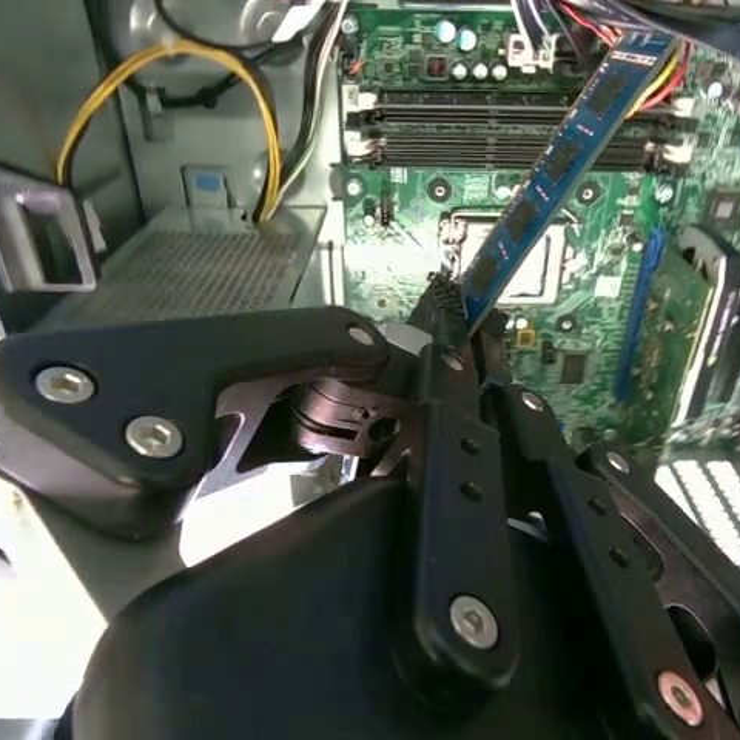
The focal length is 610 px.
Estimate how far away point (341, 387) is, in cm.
11.0
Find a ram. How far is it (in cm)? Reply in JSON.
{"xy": [558, 171], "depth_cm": 15.3}
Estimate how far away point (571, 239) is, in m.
0.32
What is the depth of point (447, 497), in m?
0.08
